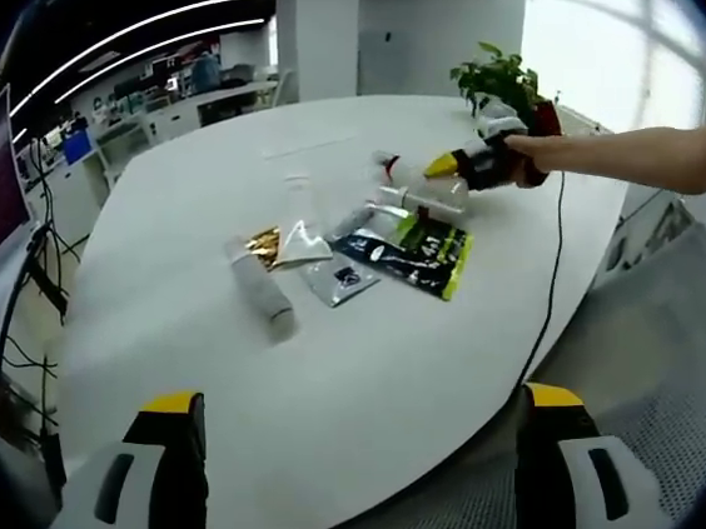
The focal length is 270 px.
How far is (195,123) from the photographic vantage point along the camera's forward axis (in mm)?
1705

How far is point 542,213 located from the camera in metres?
0.39

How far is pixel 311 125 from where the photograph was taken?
692 millimetres

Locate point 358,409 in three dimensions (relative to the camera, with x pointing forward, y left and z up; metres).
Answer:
(0.181, -0.004, -0.111)

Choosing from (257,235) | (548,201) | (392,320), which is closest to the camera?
(392,320)

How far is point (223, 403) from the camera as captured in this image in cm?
17.9

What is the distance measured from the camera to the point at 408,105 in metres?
0.96

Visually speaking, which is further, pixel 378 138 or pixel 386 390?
pixel 378 138

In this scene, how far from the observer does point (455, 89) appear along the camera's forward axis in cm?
219.9

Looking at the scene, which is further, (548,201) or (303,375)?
(548,201)

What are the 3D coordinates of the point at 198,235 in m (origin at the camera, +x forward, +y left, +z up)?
(0.333, 0.221, 0.042)

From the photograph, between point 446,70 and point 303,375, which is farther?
point 446,70

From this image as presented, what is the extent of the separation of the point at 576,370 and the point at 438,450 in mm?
193

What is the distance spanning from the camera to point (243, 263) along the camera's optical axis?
0.836 ft

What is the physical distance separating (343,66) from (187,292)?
10.099 feet

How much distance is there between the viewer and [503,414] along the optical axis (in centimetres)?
17.3

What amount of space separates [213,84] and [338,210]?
3.91m

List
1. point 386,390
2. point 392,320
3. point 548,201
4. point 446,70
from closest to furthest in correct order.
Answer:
point 386,390
point 392,320
point 548,201
point 446,70

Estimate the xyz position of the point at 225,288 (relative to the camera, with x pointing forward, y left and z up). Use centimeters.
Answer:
(26.6, 13.9, -2.5)

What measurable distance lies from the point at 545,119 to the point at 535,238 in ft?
2.65

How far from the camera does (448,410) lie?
177 millimetres

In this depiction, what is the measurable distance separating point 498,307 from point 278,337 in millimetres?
222

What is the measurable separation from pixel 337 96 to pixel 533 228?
9.669ft
